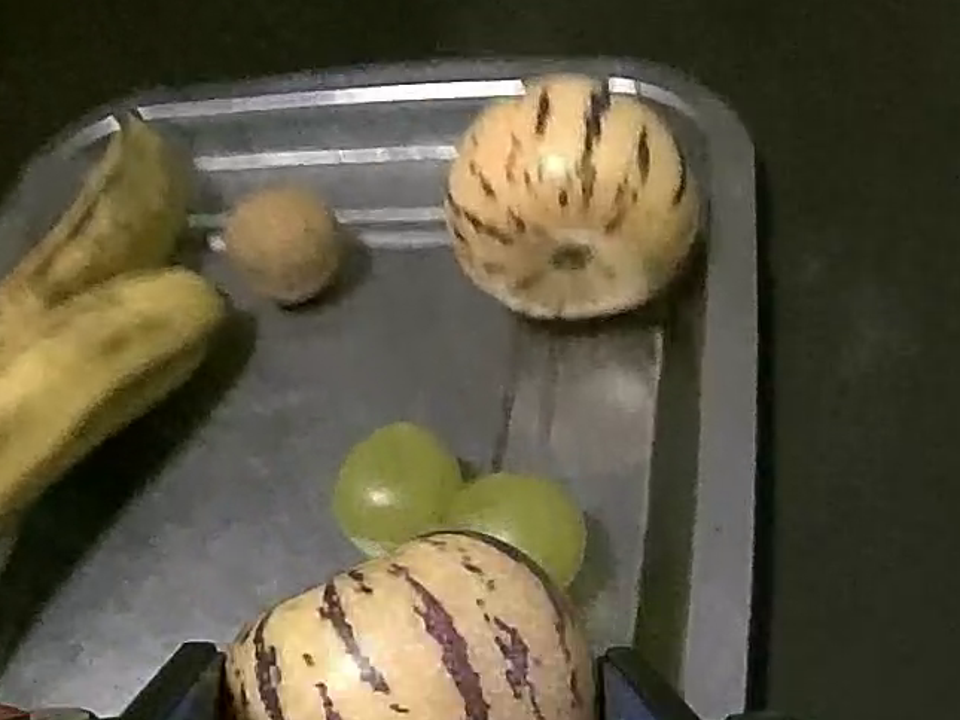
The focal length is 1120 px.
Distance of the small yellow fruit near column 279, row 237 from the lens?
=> approx. 25.8cm
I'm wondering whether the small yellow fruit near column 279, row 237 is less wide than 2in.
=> yes
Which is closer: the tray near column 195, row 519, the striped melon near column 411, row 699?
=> the striped melon
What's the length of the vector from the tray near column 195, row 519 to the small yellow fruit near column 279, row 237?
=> approx. 6.9cm
